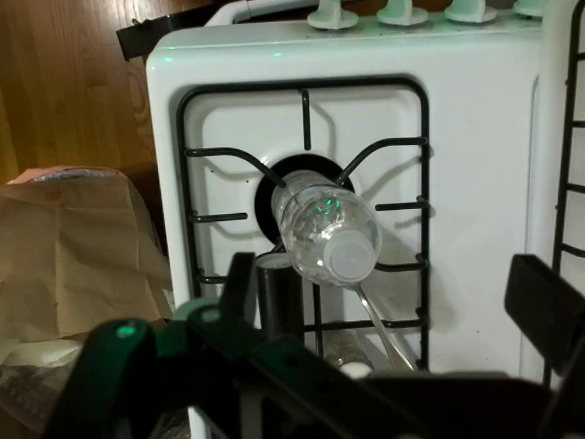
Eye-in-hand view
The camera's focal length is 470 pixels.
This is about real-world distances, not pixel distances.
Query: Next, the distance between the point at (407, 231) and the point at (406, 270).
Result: 4.2 centimeters
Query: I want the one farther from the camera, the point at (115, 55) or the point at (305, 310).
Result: the point at (115, 55)
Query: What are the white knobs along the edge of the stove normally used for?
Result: They are normally used to turn the burners on and off and adjust the heat.
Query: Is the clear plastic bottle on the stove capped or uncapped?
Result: It is capped.
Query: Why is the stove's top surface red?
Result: The stove's top surface is actually white, not red.
